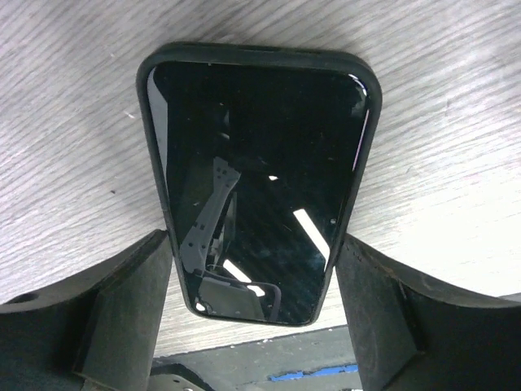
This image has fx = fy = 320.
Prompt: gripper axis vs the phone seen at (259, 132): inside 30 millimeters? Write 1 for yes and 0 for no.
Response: 0

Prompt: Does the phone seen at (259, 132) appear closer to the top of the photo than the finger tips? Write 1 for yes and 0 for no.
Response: 1

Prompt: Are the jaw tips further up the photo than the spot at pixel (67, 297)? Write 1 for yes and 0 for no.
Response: 1

